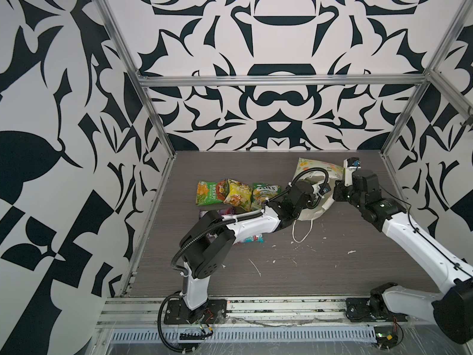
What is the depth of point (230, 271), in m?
0.846
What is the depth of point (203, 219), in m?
0.508
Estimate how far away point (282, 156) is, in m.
1.253
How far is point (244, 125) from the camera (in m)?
1.152
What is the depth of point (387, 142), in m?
1.211
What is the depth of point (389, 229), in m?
0.546
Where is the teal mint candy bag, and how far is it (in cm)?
(259, 238), 90.2 cm
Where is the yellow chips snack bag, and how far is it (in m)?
(239, 194), 0.979 m
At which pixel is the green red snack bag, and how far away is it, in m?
(208, 192), 1.021 m
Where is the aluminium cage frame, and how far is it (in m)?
(459, 103), 0.766 m
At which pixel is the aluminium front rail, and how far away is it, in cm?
(416, 312), 53.7 cm
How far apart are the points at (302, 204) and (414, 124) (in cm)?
74.5
